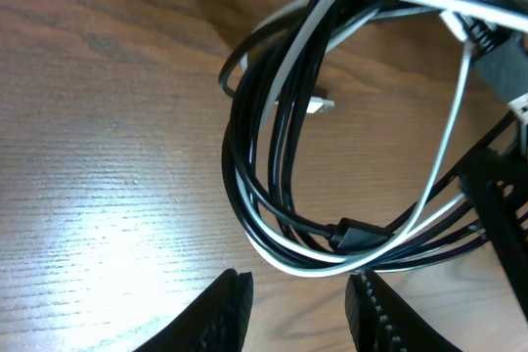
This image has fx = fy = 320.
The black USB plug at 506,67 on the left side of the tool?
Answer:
no
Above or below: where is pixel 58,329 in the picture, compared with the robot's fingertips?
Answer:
In the picture, pixel 58,329 is below the robot's fingertips.
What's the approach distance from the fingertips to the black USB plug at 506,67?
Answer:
About 48 mm along the axis.
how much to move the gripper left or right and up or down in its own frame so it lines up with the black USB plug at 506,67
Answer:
Go 74 mm to the right and 58 mm up.
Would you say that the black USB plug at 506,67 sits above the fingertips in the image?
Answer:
Yes.
